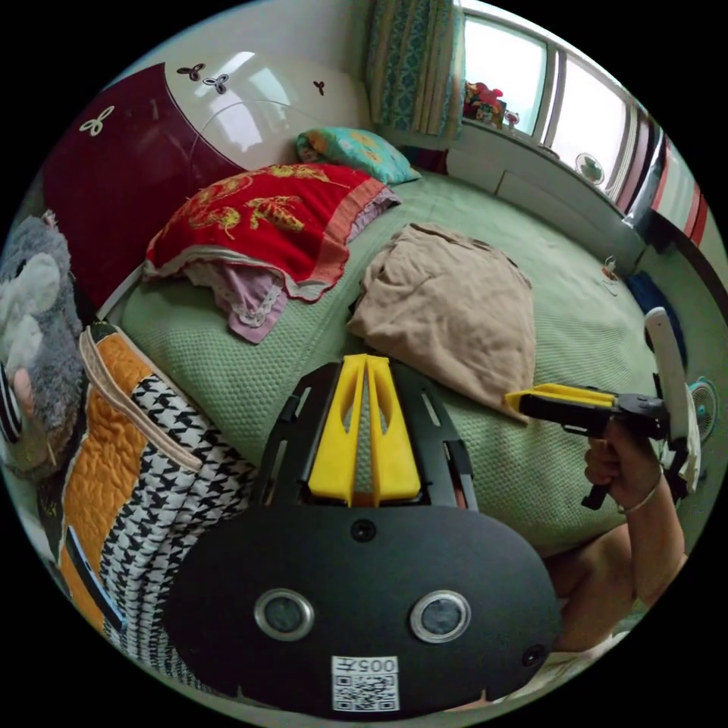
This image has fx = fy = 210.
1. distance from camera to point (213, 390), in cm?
26.4 centimetres
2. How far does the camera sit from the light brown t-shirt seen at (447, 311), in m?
0.332 metres
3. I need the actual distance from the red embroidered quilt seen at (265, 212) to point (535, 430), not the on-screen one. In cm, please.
65.8 centimetres
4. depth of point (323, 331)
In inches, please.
13.2 inches
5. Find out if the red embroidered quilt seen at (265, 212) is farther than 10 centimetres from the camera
yes
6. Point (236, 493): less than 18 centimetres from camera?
no
